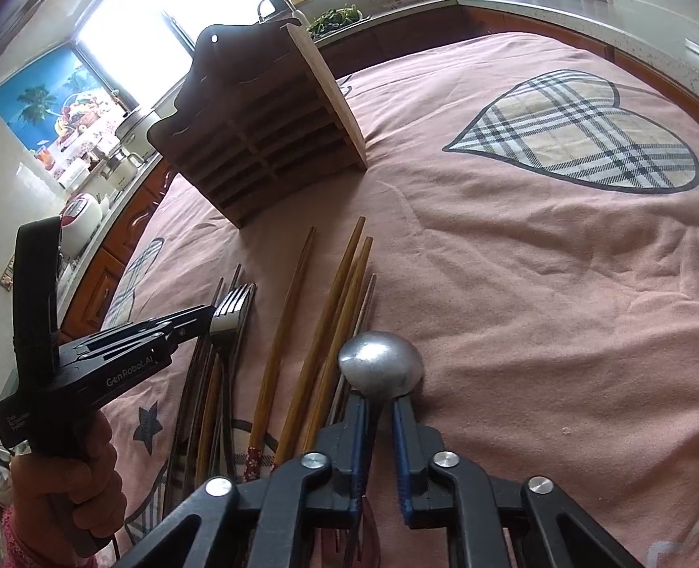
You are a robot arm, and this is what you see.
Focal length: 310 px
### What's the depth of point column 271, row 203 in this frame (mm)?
It's about 275 mm away.

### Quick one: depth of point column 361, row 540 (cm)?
9.2 cm, roughly.

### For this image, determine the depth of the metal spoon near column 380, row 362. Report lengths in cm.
11.8 cm.

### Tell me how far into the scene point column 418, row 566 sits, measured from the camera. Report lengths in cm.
7.8 cm.

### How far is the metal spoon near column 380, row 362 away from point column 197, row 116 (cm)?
The distance is about 22.6 cm.

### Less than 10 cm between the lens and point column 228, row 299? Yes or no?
no

